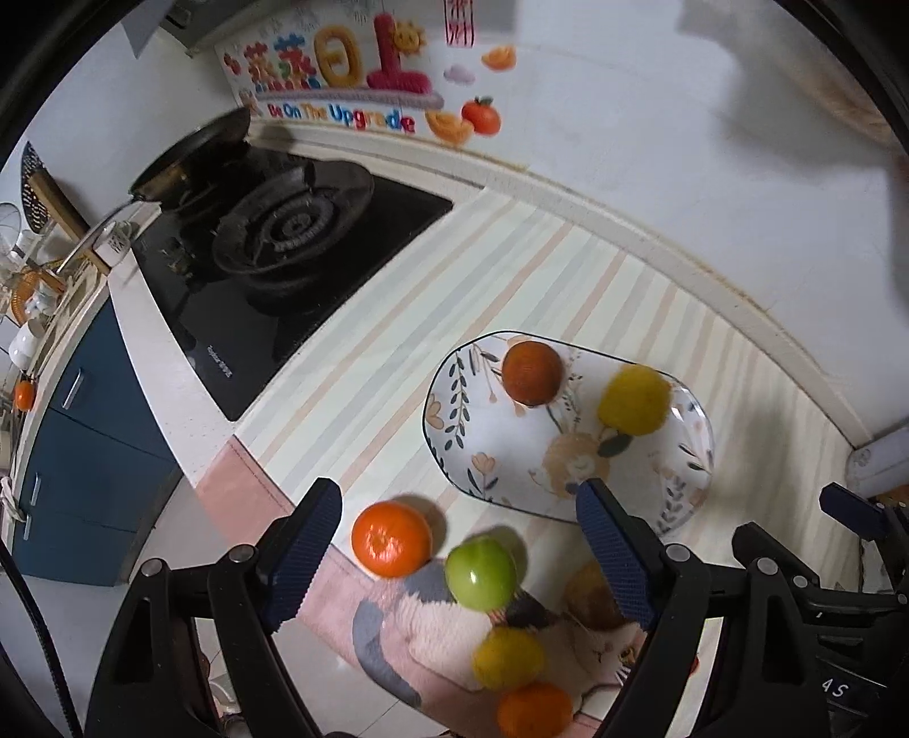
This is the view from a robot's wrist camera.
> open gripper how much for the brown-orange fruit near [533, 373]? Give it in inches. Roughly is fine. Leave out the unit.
2
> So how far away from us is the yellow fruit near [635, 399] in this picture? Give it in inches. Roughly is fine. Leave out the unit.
10
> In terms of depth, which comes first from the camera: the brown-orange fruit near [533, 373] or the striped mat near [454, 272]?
brown-orange fruit
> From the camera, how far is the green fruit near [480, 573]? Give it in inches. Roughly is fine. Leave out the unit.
9
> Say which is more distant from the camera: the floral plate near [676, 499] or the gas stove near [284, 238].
gas stove
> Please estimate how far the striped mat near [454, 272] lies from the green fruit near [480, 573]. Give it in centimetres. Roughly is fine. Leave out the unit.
31
